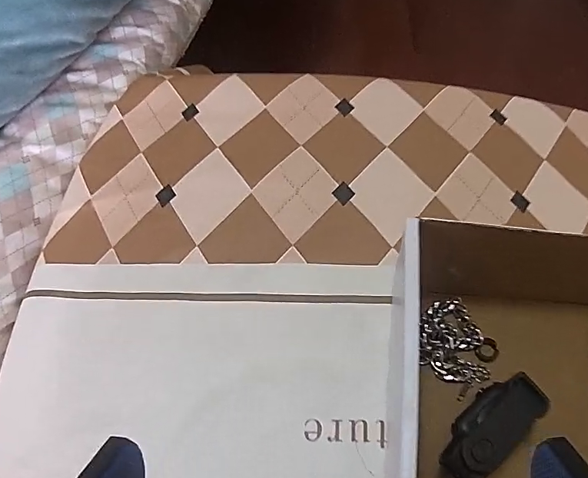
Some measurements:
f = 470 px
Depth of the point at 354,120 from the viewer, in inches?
13.5
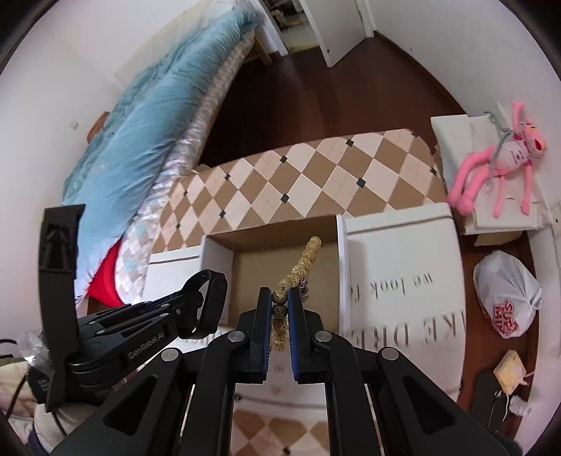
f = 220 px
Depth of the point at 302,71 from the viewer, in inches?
49.7
